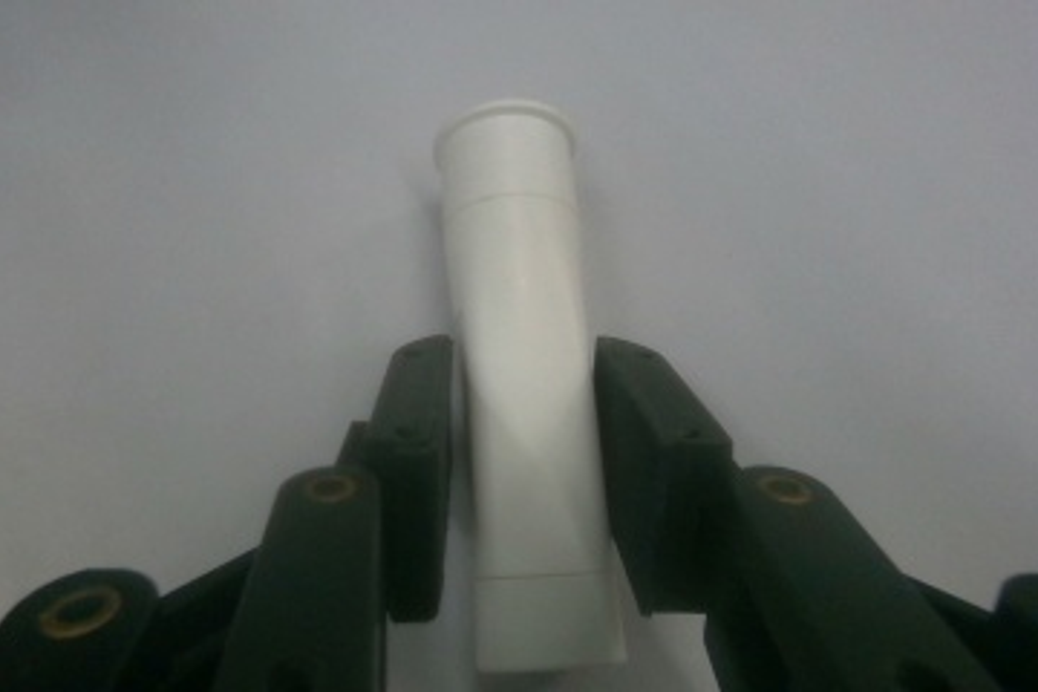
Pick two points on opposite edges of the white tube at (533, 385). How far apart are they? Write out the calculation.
Physical span ≈ 1.5 cm
Opposite edges: (472, 390), (590, 381)
Span in the image = √((590 − 472)² + (390 − 381)²) = 118 px
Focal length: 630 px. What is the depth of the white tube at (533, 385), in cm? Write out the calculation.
Distance = focal length × physical span / span in the image = 630 × 1.5 / 118 = 8.0 cm
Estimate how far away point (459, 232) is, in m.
0.104
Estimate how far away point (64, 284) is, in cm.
12.3
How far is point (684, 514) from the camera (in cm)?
6.8
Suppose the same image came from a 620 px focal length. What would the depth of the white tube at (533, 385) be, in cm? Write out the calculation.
Distance = focal length × physical span / span in the image = 620 × 1.5 / 118 = 7.9 cm
